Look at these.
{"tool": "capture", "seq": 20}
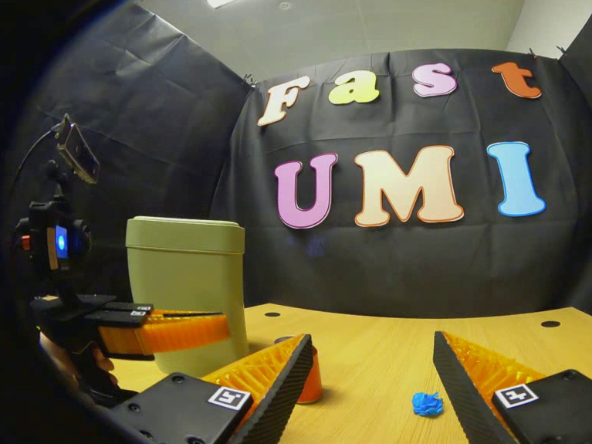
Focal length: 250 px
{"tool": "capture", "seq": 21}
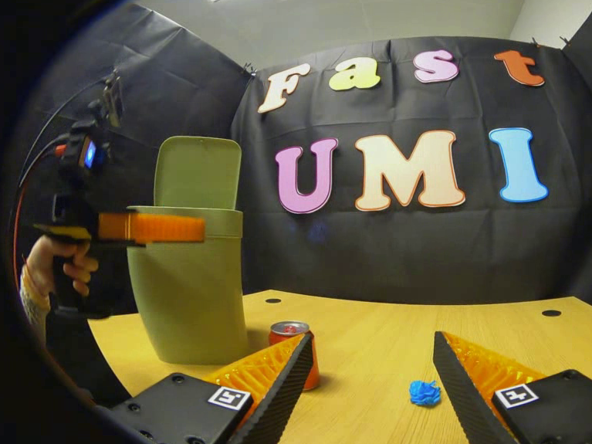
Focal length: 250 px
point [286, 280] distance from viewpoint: 985 mm
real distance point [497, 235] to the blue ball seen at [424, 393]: 575 mm
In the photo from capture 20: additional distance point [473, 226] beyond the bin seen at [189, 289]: 249 mm
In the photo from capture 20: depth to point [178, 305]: 313 mm
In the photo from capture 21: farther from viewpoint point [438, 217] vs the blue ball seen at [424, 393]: Point [438, 217]
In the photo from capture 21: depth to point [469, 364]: 77 mm
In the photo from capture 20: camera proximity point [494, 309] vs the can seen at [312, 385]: The can seen at [312, 385]
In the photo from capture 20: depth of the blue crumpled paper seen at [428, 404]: 195 mm
